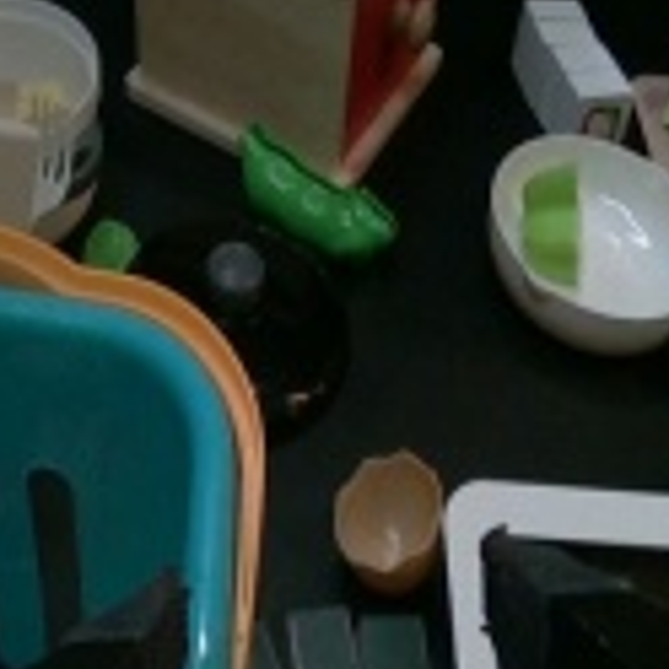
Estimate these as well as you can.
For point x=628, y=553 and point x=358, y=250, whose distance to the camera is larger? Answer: point x=358, y=250
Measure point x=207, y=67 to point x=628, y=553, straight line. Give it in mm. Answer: about 318 millimetres
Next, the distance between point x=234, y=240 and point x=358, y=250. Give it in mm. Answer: about 68 millimetres
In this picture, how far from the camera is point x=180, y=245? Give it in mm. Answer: about 445 millimetres
